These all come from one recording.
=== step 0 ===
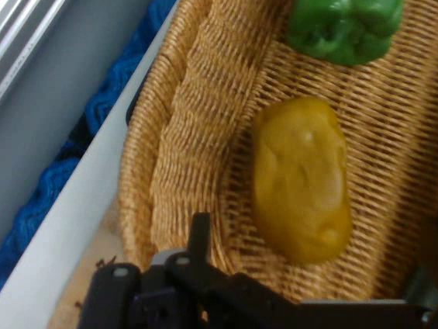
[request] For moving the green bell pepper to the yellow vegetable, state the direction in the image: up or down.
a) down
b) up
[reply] a)
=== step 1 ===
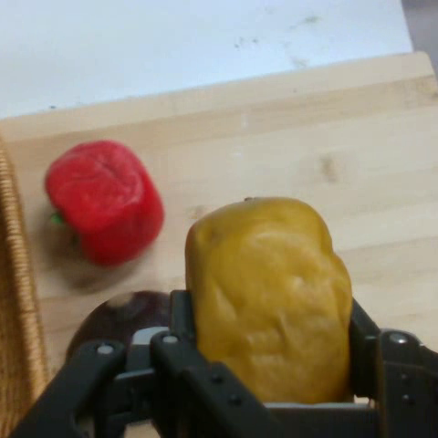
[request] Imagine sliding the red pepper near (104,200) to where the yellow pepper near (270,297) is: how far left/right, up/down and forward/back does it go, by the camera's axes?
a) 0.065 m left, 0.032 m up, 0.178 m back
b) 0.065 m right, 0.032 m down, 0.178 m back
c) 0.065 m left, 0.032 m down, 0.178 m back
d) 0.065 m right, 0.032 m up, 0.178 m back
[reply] b)
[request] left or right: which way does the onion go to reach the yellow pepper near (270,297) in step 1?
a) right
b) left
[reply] a)
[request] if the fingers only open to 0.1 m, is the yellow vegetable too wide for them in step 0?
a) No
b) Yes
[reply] a)
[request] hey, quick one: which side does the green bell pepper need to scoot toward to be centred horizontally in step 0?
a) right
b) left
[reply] b)
